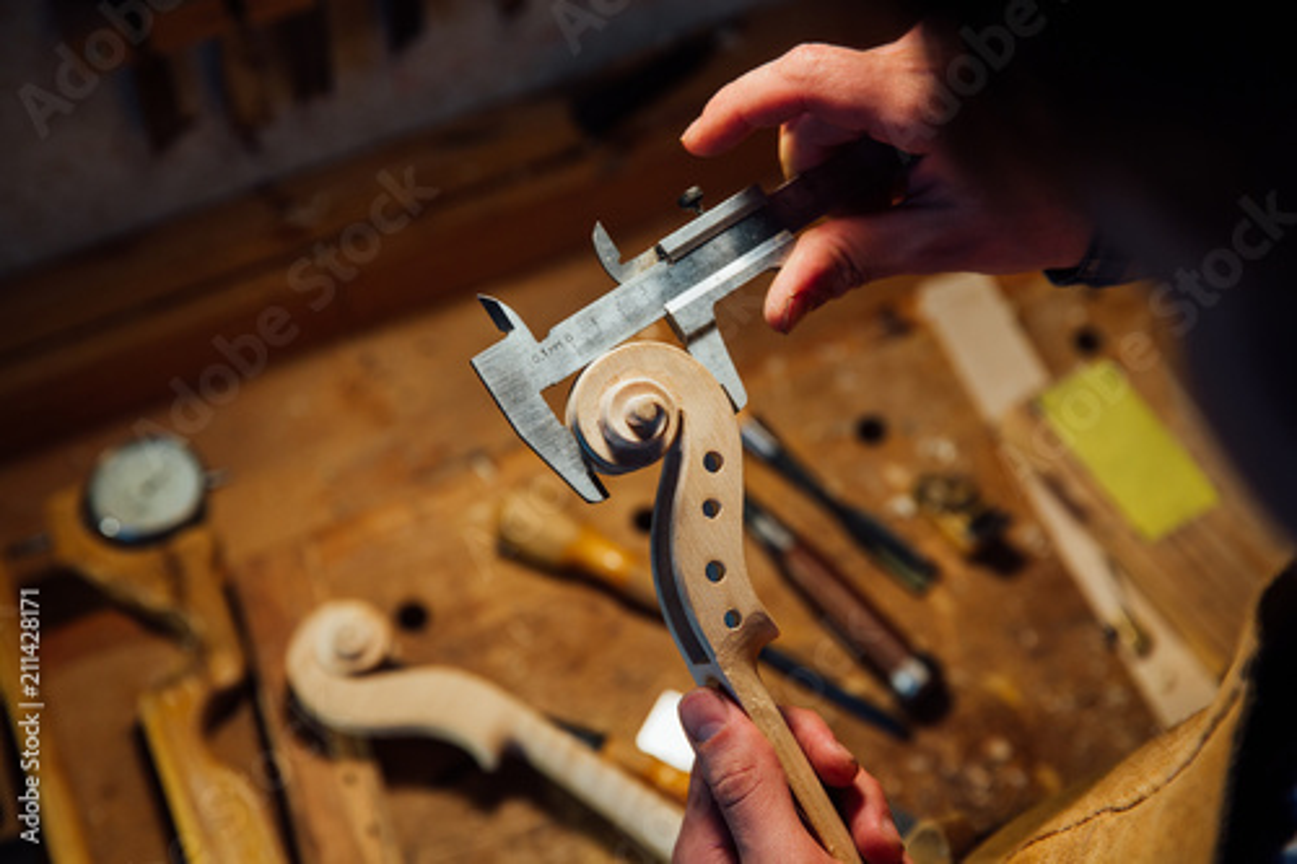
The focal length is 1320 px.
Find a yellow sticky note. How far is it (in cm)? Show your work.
Pixel: (1127, 450)
Edge pixels: (1064, 380), (1189, 520)
Size in pixels = √((1189 − 1064)² + (520 − 380)²) = 188 px
True size ≈ 8.6 cm
Distance from the camera = focal length × true size ÷ size in pixels = 1320 × 8.6 ÷ 188 = 60.4 cm
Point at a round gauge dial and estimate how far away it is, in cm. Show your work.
Pixel: (146, 489)
Edge pixels: (89, 515), (201, 465)
Size in pixels = √((201 − 89)² + (515 − 465)²) = 123 px
True size ≈ 5.4 cm
Distance from the camera = focal length × true size ÷ size in pixels = 1320 × 5.4 ÷ 123 = 58.0 cm
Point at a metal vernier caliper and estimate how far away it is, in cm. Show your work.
Pixel: (675, 297)
Edge pixels: (504, 411), (893, 151)
Size in pixels = √((893 − 504)² + (411 − 151)²) = 468 px
True size ≈ 14.4 cm
Distance from the camera = focal length × true size ÷ size in pixels = 1320 × 14.4 ÷ 468 = 40.6 cm
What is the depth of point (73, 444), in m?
0.658
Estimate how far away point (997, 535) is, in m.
0.598
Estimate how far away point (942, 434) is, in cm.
61.8
